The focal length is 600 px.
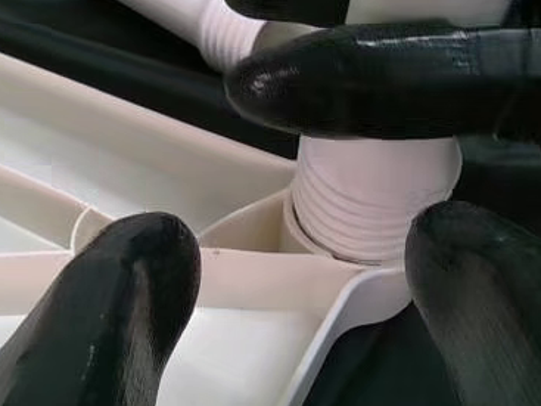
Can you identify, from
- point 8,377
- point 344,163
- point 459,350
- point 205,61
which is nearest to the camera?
point 8,377

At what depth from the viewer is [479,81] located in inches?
4.38

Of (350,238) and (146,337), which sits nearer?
(146,337)

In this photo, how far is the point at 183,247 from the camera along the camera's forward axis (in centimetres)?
9.7

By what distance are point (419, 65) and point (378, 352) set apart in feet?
0.34

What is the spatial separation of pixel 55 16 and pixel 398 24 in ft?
0.83

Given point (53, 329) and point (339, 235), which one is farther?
point (339, 235)

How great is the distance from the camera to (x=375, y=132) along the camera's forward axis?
11.7 centimetres

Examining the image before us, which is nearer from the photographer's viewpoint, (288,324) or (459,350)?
(459,350)

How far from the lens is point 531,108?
0.12 meters

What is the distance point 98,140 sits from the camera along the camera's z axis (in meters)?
0.24

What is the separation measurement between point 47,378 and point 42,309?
0.039 feet

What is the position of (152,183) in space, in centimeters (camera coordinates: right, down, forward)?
(-4.6, -0.7, 23.2)

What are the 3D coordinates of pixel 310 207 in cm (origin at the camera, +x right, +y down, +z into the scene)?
(1.2, 0.2, 18.0)

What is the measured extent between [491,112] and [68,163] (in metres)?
0.17

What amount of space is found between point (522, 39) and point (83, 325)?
9.4cm

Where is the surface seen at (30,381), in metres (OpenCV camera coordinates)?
(-0.024, 0.018, 0.058)

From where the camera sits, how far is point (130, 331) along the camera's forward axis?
2.61 inches

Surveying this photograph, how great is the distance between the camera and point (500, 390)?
2.78 inches

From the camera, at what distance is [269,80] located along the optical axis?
114mm

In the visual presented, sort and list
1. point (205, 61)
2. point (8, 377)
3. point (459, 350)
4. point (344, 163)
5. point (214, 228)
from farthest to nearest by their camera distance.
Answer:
point (205, 61)
point (214, 228)
point (344, 163)
point (459, 350)
point (8, 377)

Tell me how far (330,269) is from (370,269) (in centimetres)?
1.2

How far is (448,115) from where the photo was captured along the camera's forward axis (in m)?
0.11
